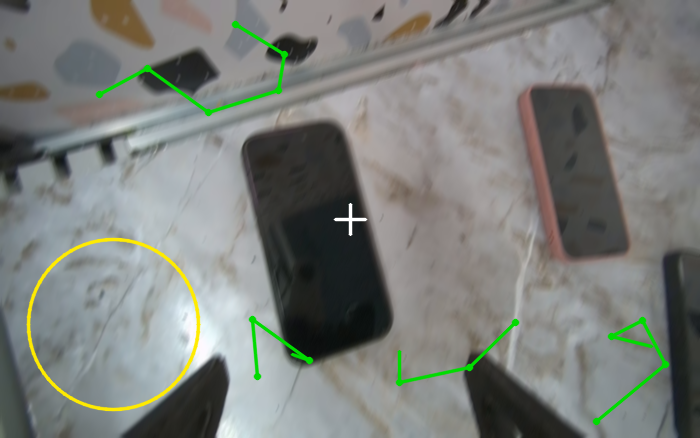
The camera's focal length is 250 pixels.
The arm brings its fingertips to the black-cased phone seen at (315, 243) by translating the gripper 0.019 m to the left, 0.003 m up and 0.089 m forward.
